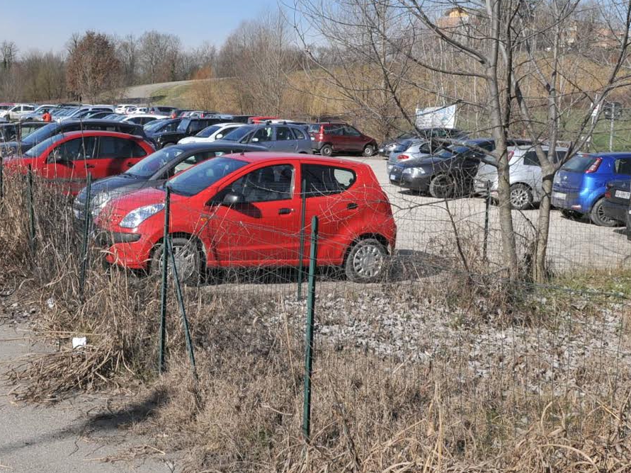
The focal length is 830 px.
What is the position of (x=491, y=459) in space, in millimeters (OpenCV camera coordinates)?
(845, 1071, 4074)

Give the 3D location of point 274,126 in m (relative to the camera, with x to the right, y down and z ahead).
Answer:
(-1.57, -4.22, 31.81)

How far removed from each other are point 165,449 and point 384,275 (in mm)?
3060

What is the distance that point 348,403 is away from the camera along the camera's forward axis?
5.10 meters

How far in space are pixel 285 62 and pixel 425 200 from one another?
2231 cm

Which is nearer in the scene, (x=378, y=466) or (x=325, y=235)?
(x=378, y=466)

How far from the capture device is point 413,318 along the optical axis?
295 inches

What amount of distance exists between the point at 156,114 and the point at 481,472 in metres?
45.7

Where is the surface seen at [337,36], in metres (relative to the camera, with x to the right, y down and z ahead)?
(0.22, -1.97, 8.18)

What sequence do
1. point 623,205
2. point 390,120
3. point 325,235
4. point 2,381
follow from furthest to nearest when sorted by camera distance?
point 623,205
point 325,235
point 390,120
point 2,381

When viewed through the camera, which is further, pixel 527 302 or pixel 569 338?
pixel 527 302

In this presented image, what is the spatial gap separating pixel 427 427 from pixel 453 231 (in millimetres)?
4788

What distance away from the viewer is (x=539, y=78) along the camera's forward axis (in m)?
9.16

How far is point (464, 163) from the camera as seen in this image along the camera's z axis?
1962 cm

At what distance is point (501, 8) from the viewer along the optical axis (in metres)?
8.07

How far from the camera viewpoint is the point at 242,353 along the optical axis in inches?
248

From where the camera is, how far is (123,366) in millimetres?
6671

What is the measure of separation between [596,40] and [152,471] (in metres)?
6.67

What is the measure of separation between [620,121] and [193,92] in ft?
213

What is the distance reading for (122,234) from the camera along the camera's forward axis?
855 centimetres

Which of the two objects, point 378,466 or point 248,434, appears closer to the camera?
point 378,466

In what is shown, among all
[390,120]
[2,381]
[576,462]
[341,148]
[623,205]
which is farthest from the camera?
[341,148]

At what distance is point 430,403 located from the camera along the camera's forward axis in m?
4.42
